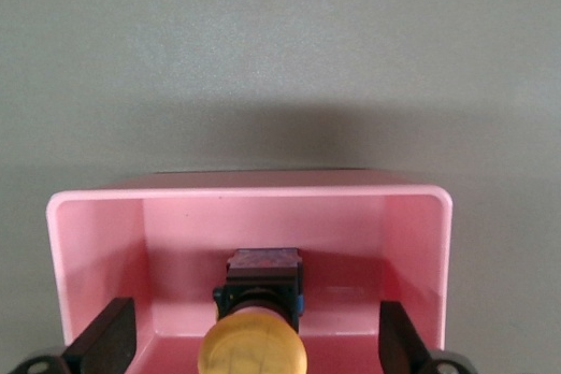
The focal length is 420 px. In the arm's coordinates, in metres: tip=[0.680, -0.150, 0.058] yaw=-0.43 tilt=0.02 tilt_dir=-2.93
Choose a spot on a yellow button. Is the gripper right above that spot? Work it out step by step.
Yellow button: at (254, 357)
Where the gripper would land: (261, 311)
Gap right in the picture: about -0.001 m
Gap up in the picture: about -0.004 m
Picture right, in the arm's axes = (cos(yaw), sin(yaw)) = (cos(-0.43), sin(-0.43)) = (0.909, -0.417)
Picture up, in the arm's axes = (-sin(yaw), cos(yaw)) = (0.417, 0.909)
Move = gap right * picture right + gap up * picture up = -0.001 * (0.909, -0.417) + (-0.004) * (0.417, 0.909) = (-0.003, -0.003) m
New position = tip + move = (0.680, -0.150) + (-0.003, -0.003) = (0.677, -0.153) m
Distance to move = sqrt((-0.003)^2 + (-0.003)^2) = 0.004 m
Lined up (within 0.02 m)? 0.004 < 0.02, so yes
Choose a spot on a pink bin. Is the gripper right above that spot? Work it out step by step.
Pink bin: at (153, 238)
Where the gripper would land: (261, 311)
Gap right in the picture: about -0.060 m
Gap up in the picture: about 0.012 m
Picture right, in the arm's axes = (cos(yaw), sin(yaw)) = (cos(-0.43), sin(-0.43)) = (0.909, -0.417)
Picture up, in the arm's axes = (-sin(yaw), cos(yaw)) = (0.417, 0.909)
Move = gap right * picture right + gap up * picture up = -0.060 * (0.909, -0.417) + 0.012 * (0.417, 0.909) = (-0.050, 0.036) m
New position = tip + move = (0.680, -0.150) + (-0.050, 0.036) = (0.630, -0.114) m
Distance to move = sqrt((-0.050)^2 + 0.036^2) = 0.062 m
Lined up (within 0.02 m)? 0.062 >= 0.02, so no
